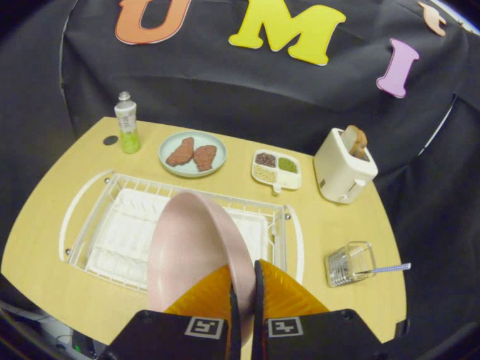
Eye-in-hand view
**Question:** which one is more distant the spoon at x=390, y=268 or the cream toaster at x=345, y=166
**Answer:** The cream toaster is farther.

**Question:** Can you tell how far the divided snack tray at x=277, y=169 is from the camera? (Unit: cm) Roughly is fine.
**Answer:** The camera is 64 cm from the divided snack tray at x=277, y=169.

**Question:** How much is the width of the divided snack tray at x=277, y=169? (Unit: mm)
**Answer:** Looks like 166 mm.

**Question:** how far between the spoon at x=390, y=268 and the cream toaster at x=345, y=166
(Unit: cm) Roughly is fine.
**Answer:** The distance is about 33 cm.

